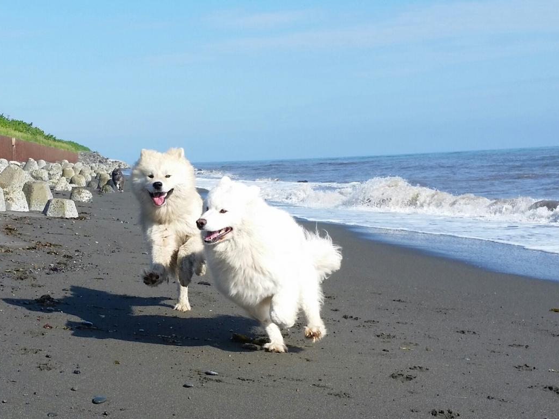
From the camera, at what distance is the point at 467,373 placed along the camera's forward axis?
4259mm

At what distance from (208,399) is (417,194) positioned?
16518 millimetres

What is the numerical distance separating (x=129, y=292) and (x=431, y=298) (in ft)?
10.6

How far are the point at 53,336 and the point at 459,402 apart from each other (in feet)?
9.47

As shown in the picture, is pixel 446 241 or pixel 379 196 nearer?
pixel 446 241

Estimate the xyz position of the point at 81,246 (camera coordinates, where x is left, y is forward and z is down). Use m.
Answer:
(2.72, 8.70, 0.51)

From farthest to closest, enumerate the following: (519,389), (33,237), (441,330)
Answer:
(33,237)
(441,330)
(519,389)

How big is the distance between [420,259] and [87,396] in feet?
21.8

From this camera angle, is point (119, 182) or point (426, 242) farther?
point (119, 182)

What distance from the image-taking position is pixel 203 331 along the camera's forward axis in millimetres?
5423

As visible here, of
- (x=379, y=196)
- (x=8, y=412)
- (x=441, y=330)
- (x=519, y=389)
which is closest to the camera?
(x=8, y=412)

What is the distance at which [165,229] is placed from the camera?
607 centimetres

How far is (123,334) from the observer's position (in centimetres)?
506

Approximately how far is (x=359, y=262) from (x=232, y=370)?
16.9ft

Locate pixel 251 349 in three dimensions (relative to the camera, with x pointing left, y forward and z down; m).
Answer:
(0.21, 4.80, 1.06)

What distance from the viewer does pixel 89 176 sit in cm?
2664

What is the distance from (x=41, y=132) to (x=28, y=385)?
48.1m

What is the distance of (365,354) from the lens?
185 inches

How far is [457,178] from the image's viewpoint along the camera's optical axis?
1155 inches

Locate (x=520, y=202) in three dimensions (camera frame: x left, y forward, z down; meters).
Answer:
(-6.25, 16.45, -0.19)

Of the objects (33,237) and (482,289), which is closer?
(482,289)

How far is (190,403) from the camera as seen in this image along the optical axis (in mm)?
3424

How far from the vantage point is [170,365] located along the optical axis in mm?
4196
